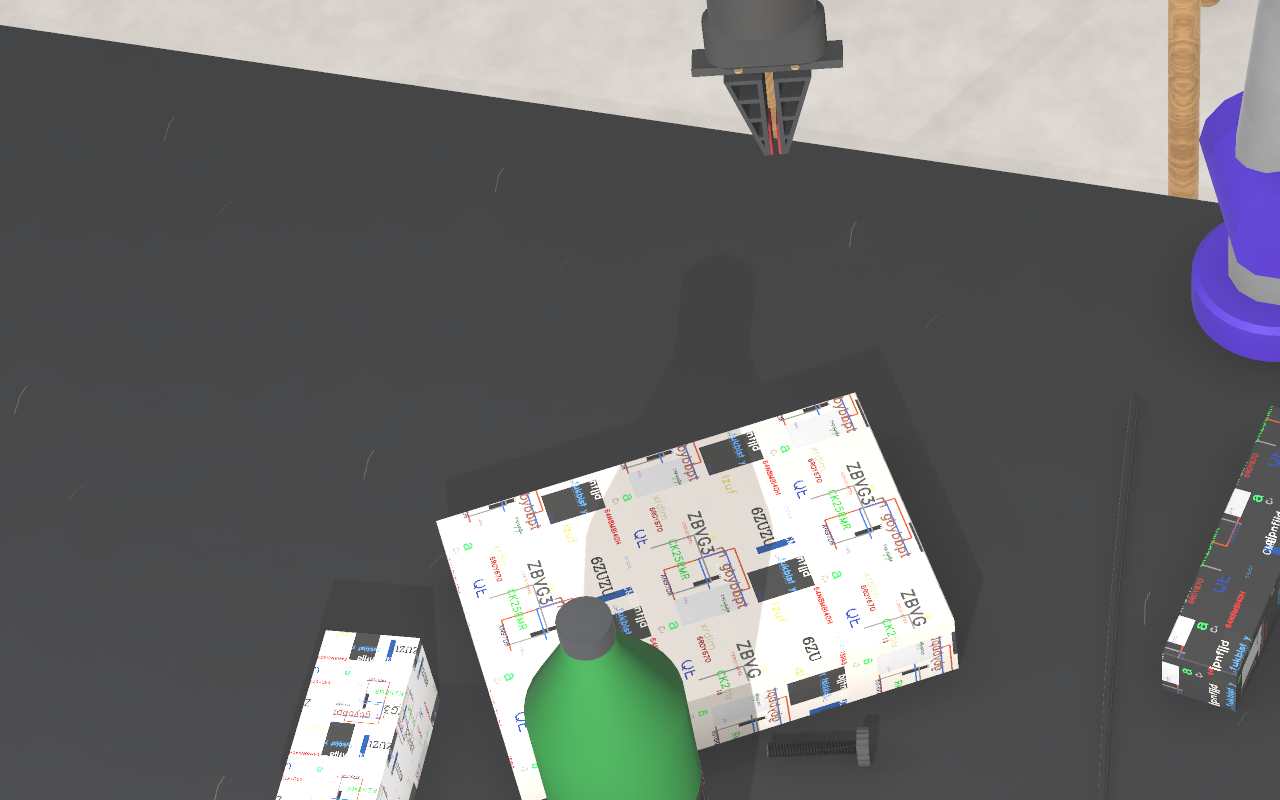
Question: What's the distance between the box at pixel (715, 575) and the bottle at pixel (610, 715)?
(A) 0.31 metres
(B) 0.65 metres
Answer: A

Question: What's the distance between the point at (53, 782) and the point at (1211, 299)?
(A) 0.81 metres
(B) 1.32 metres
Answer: A

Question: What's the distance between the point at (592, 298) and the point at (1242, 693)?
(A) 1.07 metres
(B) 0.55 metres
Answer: B

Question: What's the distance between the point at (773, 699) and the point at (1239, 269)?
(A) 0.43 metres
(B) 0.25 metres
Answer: A

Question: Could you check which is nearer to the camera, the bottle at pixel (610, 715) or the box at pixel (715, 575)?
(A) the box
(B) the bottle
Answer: B

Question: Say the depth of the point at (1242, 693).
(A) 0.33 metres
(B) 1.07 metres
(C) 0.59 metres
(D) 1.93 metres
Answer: D

